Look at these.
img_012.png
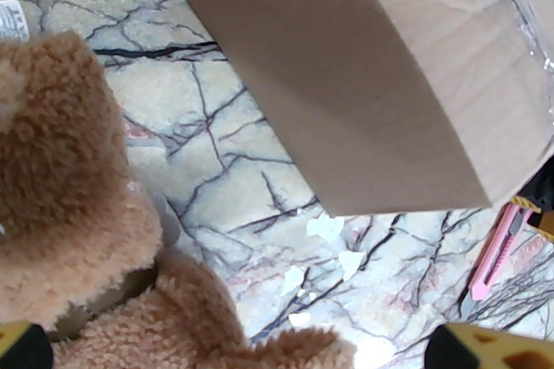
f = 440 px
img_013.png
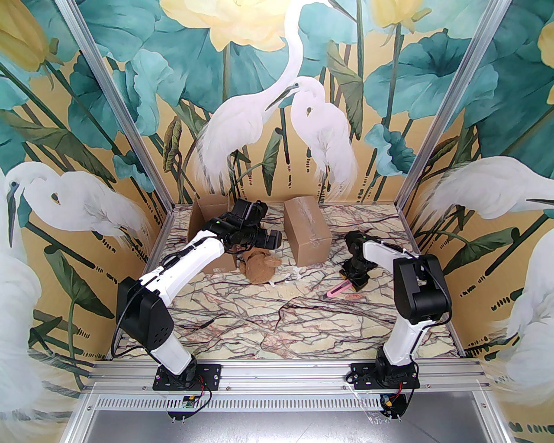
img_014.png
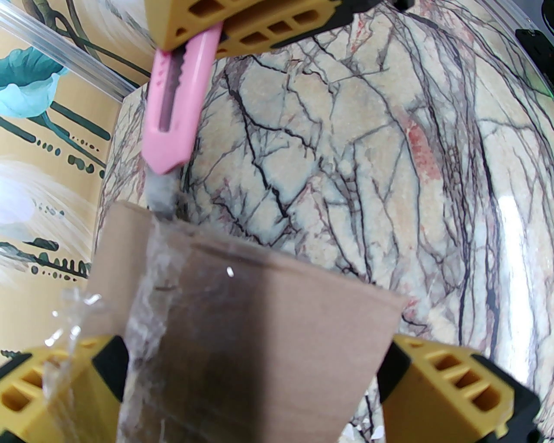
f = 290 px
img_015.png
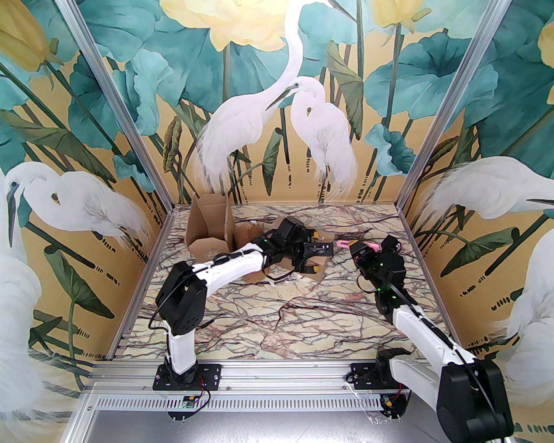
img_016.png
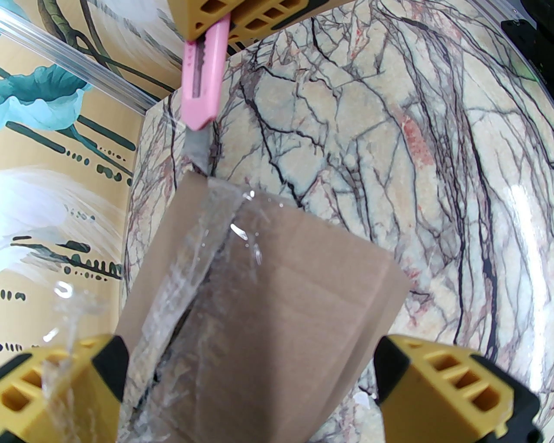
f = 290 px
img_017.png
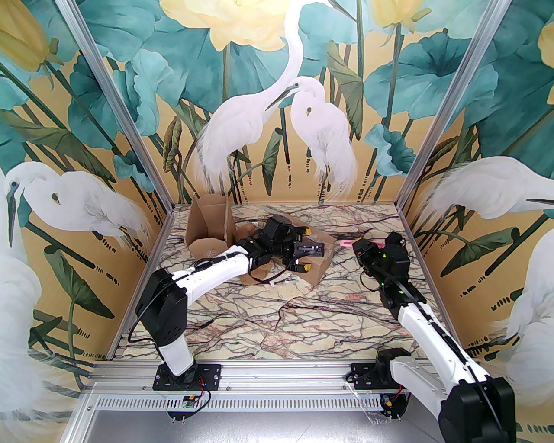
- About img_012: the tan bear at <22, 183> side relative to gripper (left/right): left
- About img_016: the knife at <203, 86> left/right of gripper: left
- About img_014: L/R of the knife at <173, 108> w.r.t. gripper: left
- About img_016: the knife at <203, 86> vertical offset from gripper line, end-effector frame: 78 mm up
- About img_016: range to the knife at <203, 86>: 130 mm
